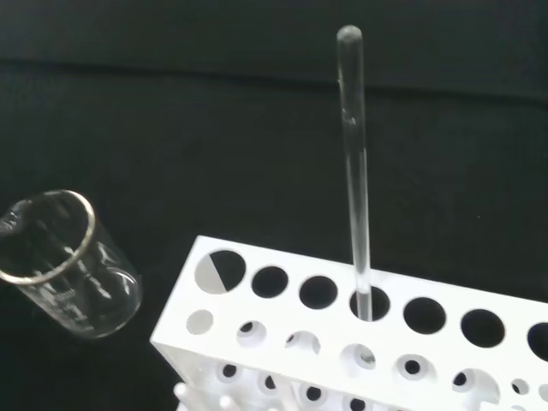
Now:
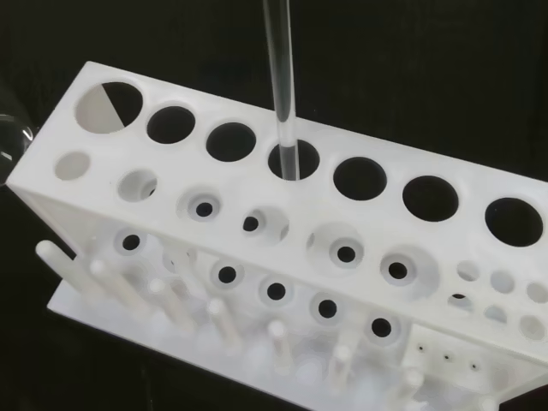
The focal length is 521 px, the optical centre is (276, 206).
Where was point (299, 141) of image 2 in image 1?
[372, 287]
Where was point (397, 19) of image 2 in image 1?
[423, 156]
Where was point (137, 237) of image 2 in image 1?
[234, 366]
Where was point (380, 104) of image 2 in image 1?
[420, 230]
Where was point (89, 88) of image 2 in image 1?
[202, 257]
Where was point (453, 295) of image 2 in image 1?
[511, 407]
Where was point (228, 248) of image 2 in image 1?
[330, 382]
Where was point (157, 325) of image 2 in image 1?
out of view
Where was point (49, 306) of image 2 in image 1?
out of view
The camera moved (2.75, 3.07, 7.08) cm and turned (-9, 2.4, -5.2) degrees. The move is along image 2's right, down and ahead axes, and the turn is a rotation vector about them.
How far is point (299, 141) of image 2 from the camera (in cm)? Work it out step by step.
Match in image 1: (372, 287)
Lens distortion: small
With the camera's turn undone = (372, 287) rotated by (9, -2.4, 5.2) degrees = (345, 212)
Parallax in y = 212 − 141 = 71 px
Pixels from centre = 212 − 206 = 6 px
Depth = (focal length × move down − pixels from centre × move ahead) ÷ parallax = (521 × 3.07 − 6 × 7.08) ÷ 71 = (1599.47 − 42.48) ÷ 71 = 1556.99 ÷ 71 = 21.9 cm
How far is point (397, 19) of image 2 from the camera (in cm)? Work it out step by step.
Match in image 1: (423, 156)
Lens distortion: small
With the camera's turn undone = (423, 156) rotated by (9, -2.4, 5.2) degrees = (411, 86)
Parallax in y = 86 − 19 = 67 px
Pixels from centre = 86 − 206 = -120 px
Depth = (focal length × move down − pixels from centre × move ahead) ÷ parallax = (521 × 3.07 − (-120) × 7.08) ÷ 67 = (1599.47 − (-849.6)) ÷ 67 = 2449.07 ÷ 67 = 36.6 cm
